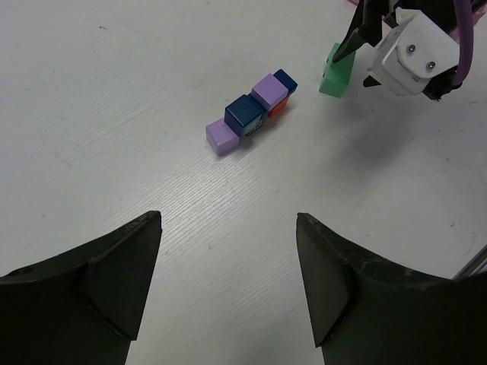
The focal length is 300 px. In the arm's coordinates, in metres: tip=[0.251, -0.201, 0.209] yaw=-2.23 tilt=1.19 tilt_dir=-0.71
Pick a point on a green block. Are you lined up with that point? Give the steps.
Green block: at (337, 72)
Spot straight below the gripper: (214, 251)
Offset right in the image ≈ 0.148 m
Offset up in the image ≈ 0.220 m
Image right, in the arm's axes = (cos(yaw), sin(yaw)) = (cos(-2.23), sin(-2.23)) = (-0.612, -0.790)
Image up, in the arm's axes = (-sin(yaw), cos(yaw)) = (0.790, -0.612)
Move = offset right × image right + offset up × image up = 0.148 × (-0.612, -0.790) + 0.220 × (0.790, -0.612) = (0.083, -0.252) m
Target = tip + move = (0.251, -0.201) + (0.083, -0.252) = (0.334, -0.453) m
Distance to move = √(0.083² + (-0.252)²) = 0.265 m
Lined up (within 0.02 m)? 0.265 ≥ 0.02, so no
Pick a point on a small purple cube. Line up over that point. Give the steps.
Small purple cube: at (269, 91)
Spot straight below the gripper: (214, 251)
Offset right in the image ≈ 0.054 m
Offset up in the image ≈ 0.167 m
Image right, in the arm's axes = (cos(yaw), sin(yaw)) = (cos(-2.23), sin(-2.23)) = (-0.612, -0.790)
Image up, in the arm's axes = (-sin(yaw), cos(yaw)) = (0.790, -0.612)
Move = offset right × image right + offset up × image up = 0.054 × (-0.612, -0.790) + 0.167 × (0.790, -0.612) = (0.099, -0.145) m
Target = tip + move = (0.251, -0.201) + (0.099, -0.145) = (0.350, -0.346) m
Distance to move = √(0.099² + (-0.145)²) = 0.176 m
Lined up already (within 0.02 m)? 0.176 ≥ 0.02, so no
